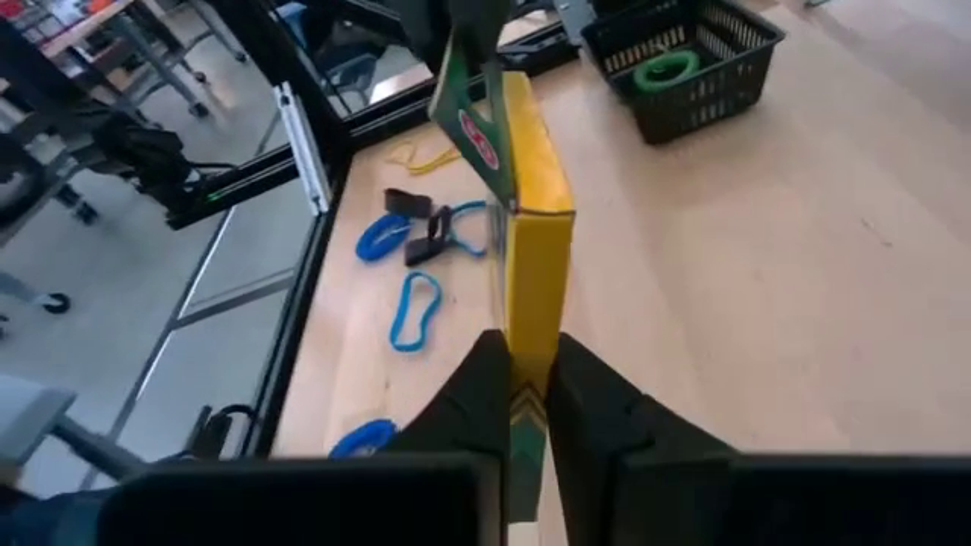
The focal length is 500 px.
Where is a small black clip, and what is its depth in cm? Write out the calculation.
Position in the image: (410, 205)
Edge pixels: (385, 199), (431, 210)
Size in the image = √((431 − 385)² + (210 − 199)²) = 47 px
True size ≈ 4.4 cm
Distance = focal length × true size / size in the image = 500 × 4.4 / 47 = 46.8 cm
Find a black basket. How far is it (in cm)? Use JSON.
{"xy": [709, 28], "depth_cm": 42.2}
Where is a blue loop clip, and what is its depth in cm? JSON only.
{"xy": [405, 348], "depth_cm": 34.8}
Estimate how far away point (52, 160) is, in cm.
334.9
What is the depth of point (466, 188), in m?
0.458
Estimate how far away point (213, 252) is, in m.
2.597
